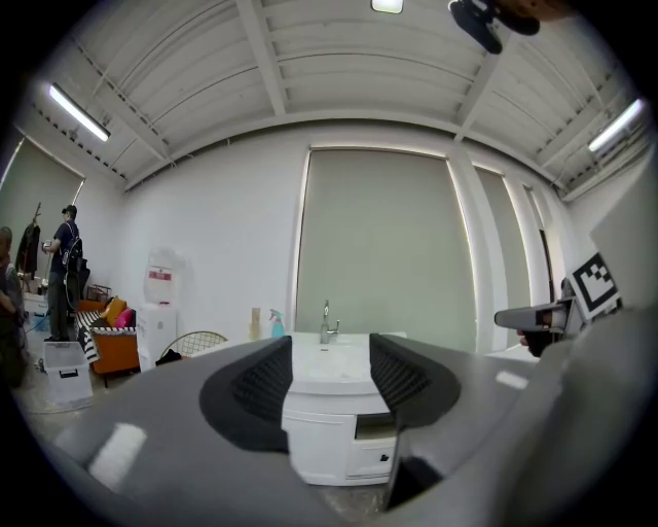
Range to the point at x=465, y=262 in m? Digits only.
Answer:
1.084
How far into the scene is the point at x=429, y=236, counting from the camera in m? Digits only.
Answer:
1.138
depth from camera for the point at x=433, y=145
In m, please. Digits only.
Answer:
1.177
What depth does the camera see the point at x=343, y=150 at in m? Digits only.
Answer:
1.333
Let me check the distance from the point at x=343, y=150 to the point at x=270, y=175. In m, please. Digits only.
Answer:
0.756
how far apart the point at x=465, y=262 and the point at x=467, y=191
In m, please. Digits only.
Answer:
0.676
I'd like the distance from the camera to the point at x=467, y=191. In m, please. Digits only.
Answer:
1.094
